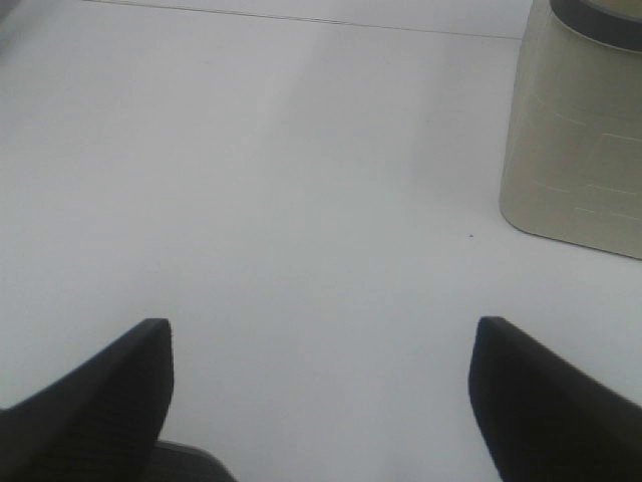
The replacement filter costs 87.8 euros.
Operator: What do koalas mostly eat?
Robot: Koalas mostly eat eucalyptus leaves.
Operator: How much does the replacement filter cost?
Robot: 87.8 euros
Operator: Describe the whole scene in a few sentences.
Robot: A plain, pale grey-white surface fills most of the view, with a tiny dark speck on it. A beige, rounded-cornered object with a dark band near its top stands at the upper right, partly cut off by the edge. Dark gripper parts show at the lower left and lower right.
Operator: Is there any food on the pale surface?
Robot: No, there isn't.
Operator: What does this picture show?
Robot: It shows a mostly empty pale surface with part of a beige container-like object at the upper right and dark gripper fingers at the bottom.
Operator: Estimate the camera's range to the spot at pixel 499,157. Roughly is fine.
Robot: 21 in
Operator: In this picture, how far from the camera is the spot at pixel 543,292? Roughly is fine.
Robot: 16 in
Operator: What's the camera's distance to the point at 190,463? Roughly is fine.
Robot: 13 in
